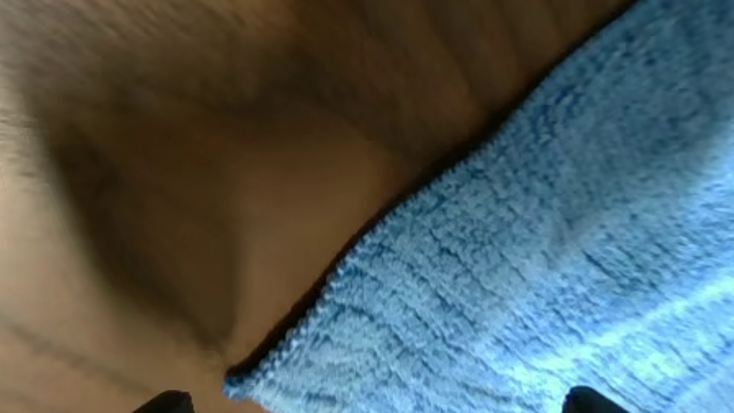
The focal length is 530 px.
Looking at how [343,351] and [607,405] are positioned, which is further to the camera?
[343,351]

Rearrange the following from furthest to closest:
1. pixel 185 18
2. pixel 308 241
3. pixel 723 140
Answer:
pixel 723 140, pixel 308 241, pixel 185 18

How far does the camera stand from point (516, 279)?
0.412 ft

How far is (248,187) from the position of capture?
0.300 feet

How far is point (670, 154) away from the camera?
0.122 m

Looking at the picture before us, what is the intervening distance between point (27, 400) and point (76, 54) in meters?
0.068

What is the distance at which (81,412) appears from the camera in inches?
4.12

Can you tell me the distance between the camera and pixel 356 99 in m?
0.090

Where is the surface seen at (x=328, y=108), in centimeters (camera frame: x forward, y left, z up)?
(8.9, 0.6, 1.6)

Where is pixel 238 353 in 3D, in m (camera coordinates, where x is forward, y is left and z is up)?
(0.111, 0.027, -0.031)

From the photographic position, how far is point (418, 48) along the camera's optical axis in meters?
0.089

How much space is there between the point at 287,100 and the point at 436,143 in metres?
0.030

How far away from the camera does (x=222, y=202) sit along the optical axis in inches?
3.59

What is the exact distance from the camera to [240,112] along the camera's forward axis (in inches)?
3.32

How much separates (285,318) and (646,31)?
9.0 centimetres

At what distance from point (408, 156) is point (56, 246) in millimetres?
62

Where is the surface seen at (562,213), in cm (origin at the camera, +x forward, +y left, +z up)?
(12.0, -4.4, -0.2)

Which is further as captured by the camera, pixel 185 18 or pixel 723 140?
pixel 723 140

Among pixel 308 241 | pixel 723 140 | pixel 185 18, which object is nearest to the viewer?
pixel 185 18

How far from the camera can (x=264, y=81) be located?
0.272ft

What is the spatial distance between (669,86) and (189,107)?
0.095 metres

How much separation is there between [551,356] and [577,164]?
2.43 inches

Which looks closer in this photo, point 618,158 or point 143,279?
point 143,279
